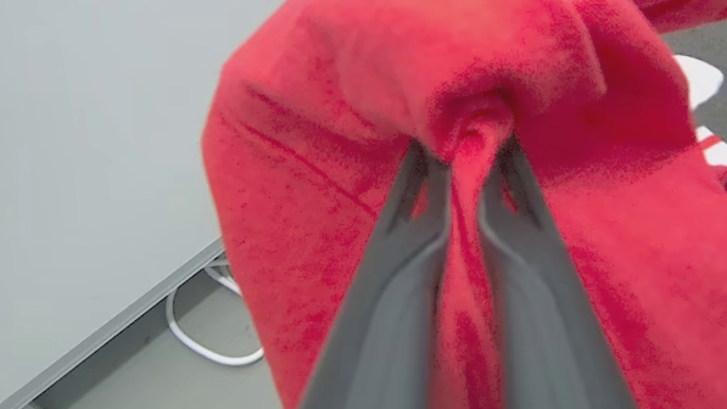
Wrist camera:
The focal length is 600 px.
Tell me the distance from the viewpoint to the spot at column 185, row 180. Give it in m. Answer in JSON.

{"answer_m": 0.604}

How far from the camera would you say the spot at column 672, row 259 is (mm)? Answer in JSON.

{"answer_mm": 91}

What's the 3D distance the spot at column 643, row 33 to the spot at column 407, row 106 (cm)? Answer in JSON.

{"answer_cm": 3.8}

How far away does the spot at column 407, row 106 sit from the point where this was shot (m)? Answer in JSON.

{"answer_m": 0.091}

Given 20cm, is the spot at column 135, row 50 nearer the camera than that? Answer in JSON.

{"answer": false}

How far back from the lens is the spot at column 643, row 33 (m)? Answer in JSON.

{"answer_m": 0.084}

